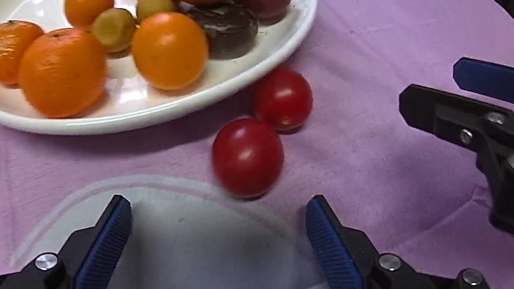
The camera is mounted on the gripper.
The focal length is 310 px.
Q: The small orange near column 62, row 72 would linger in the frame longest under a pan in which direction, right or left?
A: Left.
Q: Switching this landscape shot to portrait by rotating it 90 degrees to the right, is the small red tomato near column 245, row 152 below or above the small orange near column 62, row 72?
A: Below.
